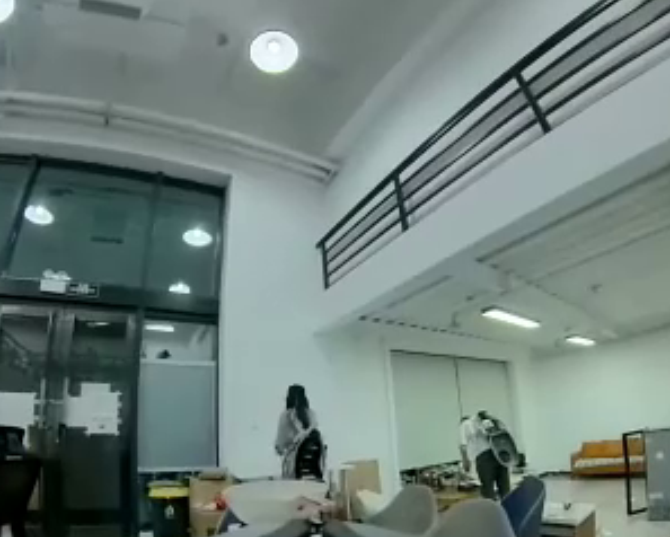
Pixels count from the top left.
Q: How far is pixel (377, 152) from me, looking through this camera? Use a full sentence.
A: The depth of pixel (377, 152) is 404.6 cm.
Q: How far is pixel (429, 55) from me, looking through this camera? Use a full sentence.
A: The depth of pixel (429, 55) is 357.6 cm.
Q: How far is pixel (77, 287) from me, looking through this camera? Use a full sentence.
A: The depth of pixel (77, 287) is 310.4 cm.
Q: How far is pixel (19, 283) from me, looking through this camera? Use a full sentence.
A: The depth of pixel (19, 283) is 277.1 cm.
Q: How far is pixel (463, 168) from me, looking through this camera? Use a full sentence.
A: The depth of pixel (463, 168) is 281.7 cm.
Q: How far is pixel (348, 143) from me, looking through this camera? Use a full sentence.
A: The depth of pixel (348, 143) is 465.7 cm.
